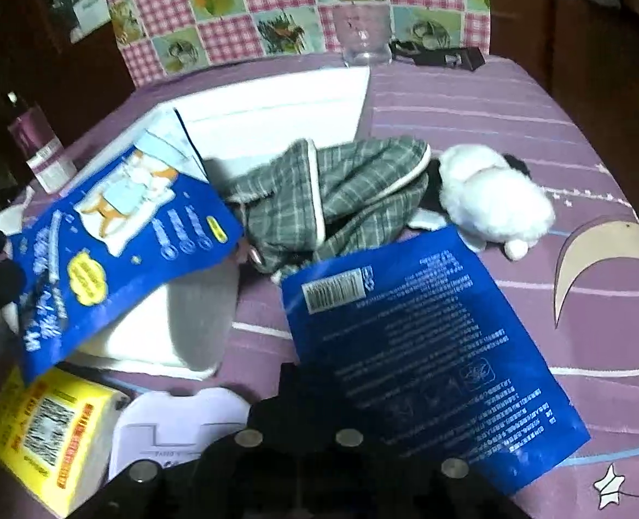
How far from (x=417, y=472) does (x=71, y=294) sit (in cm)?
13.7

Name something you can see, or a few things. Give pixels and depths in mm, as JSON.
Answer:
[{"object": "blue pouch", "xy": [429, 348], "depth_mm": 131}, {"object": "plaid cloth", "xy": [352, 190], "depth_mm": 146}, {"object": "purple tablecloth", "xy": [544, 108], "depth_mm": 290}]

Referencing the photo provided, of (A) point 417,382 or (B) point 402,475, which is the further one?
(A) point 417,382

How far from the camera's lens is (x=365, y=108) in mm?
245

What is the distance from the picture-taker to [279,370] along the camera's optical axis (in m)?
0.140

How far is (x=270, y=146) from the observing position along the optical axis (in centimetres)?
28.5

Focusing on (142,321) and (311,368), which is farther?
(311,368)

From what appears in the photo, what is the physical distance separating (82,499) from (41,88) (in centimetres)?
118.9

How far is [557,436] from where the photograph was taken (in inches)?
3.73

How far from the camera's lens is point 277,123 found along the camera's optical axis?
320mm

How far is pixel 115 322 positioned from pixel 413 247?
0.141 m

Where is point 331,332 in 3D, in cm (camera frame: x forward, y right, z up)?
(14.2, 0.5, -3.1)

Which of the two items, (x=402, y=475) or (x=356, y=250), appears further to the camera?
(x=356, y=250)

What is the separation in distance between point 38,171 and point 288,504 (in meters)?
0.484

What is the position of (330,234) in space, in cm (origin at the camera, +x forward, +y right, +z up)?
(14.7, 0.5, 1.1)

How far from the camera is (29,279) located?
0.116 metres

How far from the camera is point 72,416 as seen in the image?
0.364ft

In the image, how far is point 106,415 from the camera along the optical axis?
0.116 meters
